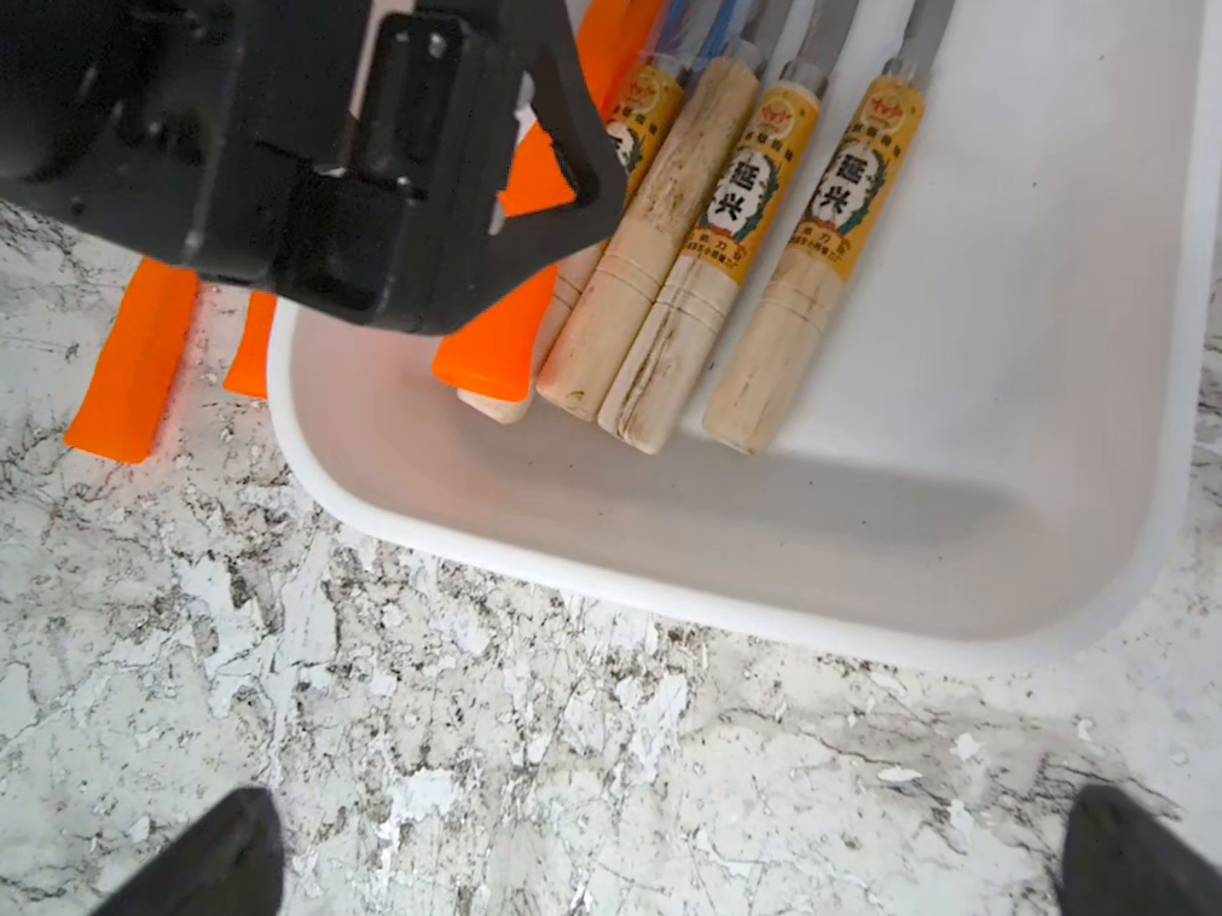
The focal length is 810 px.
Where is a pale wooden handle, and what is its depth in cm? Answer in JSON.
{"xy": [615, 302], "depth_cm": 27.0}
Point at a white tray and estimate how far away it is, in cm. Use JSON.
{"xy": [954, 514], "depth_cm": 26.0}
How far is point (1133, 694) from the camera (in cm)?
24.7
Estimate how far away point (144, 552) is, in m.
0.320
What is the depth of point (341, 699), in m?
0.294
